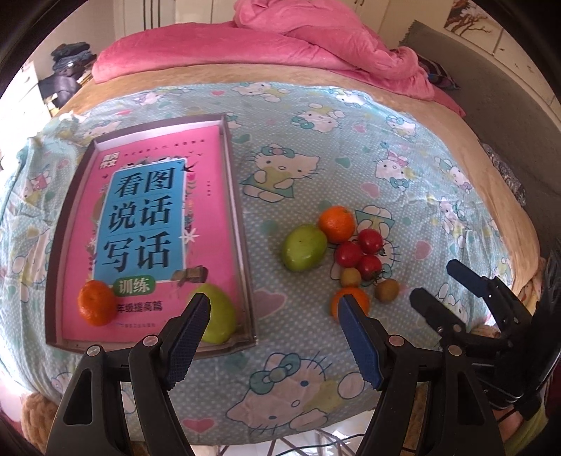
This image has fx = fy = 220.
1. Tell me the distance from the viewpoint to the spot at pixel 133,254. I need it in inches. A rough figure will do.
roughly 7 inches
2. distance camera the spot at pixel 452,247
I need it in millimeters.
roughly 268 millimeters
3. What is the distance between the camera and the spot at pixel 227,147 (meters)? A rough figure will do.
roughly 0.25 meters
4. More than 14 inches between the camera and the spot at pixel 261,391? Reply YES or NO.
NO
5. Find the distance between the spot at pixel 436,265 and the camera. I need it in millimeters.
roughly 244 millimeters
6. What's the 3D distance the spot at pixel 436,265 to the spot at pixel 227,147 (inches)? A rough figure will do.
roughly 13 inches
